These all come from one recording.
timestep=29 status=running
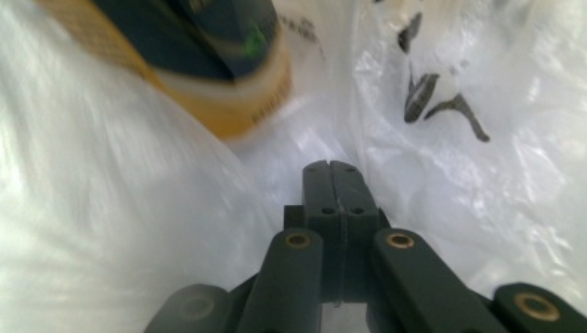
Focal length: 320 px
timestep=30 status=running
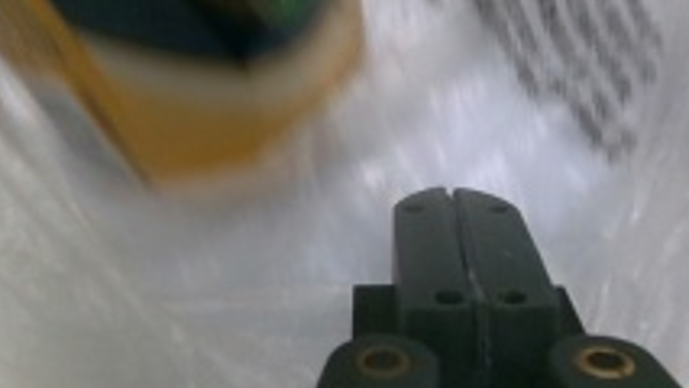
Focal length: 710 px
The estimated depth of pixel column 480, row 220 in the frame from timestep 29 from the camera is 5 inches.
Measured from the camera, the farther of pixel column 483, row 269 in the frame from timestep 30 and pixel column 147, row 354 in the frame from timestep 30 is pixel column 147, row 354 in the frame from timestep 30.
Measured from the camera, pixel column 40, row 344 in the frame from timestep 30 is 6 inches away.
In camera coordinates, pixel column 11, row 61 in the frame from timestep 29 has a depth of 6 inches.
